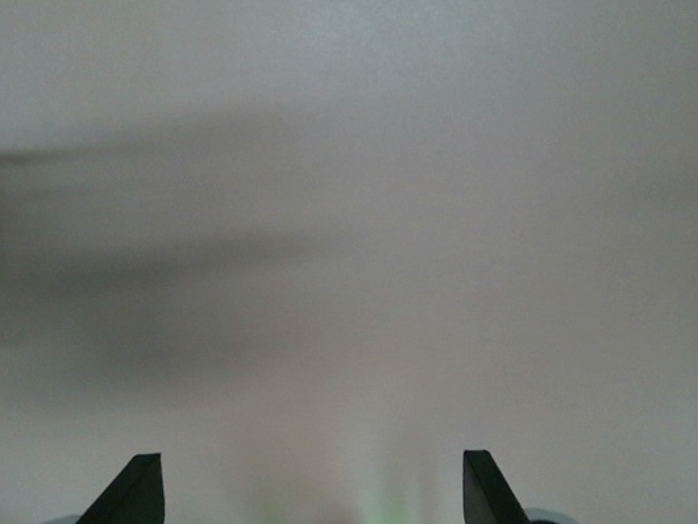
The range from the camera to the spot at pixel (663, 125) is 54.7 centimeters.
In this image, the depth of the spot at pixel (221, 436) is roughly 63.2 centimeters.
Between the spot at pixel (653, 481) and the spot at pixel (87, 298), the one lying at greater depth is the spot at pixel (653, 481).
